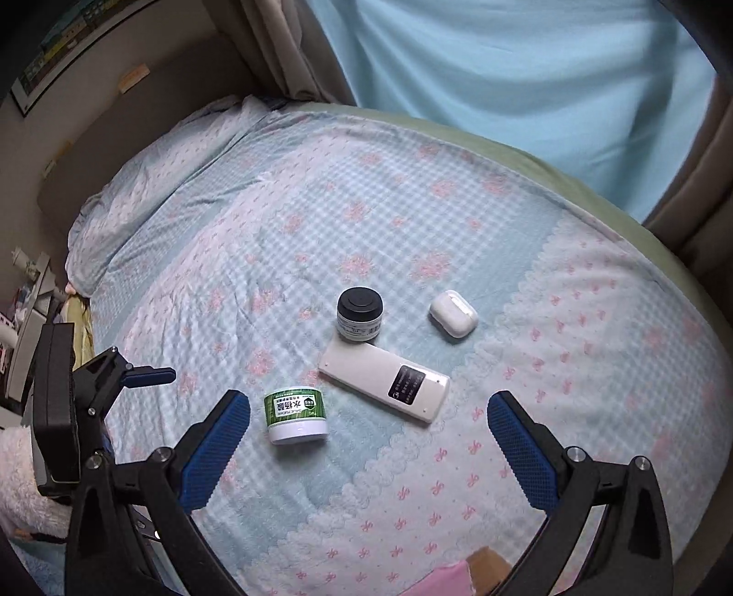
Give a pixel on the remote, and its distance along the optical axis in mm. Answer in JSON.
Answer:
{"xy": [383, 381], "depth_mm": 311}

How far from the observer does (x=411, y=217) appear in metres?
0.420

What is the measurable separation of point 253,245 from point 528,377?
1.603 feet

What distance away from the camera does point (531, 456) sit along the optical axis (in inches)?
2.83

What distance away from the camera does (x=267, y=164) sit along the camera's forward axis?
0.604 meters

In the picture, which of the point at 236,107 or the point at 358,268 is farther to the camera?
the point at 236,107

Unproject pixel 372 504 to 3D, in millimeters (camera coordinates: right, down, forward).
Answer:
(7, 218, 265)

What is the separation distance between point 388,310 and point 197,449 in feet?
1.015

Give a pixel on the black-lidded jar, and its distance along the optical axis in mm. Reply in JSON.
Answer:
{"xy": [360, 313], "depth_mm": 314}

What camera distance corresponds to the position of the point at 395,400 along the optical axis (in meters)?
0.299

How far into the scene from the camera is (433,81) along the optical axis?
62.5cm

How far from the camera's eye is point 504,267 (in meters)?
0.349

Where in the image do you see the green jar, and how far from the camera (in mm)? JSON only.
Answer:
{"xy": [296, 415], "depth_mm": 271}

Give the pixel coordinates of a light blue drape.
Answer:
[527,69]

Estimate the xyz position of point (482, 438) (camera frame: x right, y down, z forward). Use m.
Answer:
(0.128, 0.138, 0.270)

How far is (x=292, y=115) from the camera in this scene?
68.6cm

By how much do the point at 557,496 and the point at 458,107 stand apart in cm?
92.7

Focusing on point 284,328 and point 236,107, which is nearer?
point 284,328

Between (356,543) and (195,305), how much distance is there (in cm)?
46.5

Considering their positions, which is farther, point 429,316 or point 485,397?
point 429,316

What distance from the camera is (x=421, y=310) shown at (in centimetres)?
35.3
